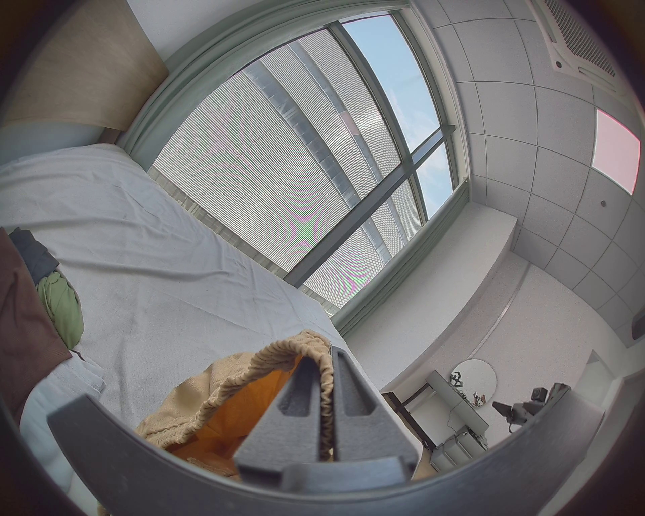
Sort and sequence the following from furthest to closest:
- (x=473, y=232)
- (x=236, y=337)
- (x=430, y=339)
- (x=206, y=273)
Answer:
1. (x=473, y=232)
2. (x=430, y=339)
3. (x=206, y=273)
4. (x=236, y=337)

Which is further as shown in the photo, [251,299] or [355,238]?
[355,238]

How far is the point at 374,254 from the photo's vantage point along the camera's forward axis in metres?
1.848

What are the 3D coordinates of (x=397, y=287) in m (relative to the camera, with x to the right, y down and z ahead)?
(0.939, 0.370, 2.078)

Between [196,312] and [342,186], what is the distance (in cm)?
135.6

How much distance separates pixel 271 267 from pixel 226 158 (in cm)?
90.2

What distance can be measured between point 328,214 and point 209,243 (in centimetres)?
97.2

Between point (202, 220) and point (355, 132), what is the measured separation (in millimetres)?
1334

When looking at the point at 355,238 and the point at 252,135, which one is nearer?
the point at 252,135

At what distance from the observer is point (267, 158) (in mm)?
1040

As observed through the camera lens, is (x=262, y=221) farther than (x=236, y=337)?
Yes

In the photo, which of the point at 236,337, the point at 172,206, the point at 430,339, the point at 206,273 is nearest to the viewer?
the point at 236,337

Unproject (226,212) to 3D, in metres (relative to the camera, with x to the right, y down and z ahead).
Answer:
(-0.656, -0.307, 1.074)

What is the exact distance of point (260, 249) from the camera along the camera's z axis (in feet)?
4.359

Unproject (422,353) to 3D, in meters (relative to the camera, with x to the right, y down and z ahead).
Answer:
(1.057, 1.013, 1.547)

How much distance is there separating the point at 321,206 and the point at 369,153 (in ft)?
2.143

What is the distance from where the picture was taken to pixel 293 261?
5.068 ft

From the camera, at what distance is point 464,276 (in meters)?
1.703

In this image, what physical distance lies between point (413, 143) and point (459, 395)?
9.129 ft

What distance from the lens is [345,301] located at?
1.976 m

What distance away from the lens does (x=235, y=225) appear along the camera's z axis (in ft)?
3.765

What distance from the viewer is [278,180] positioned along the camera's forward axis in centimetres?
114.8

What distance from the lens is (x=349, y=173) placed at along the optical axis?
138.0 cm
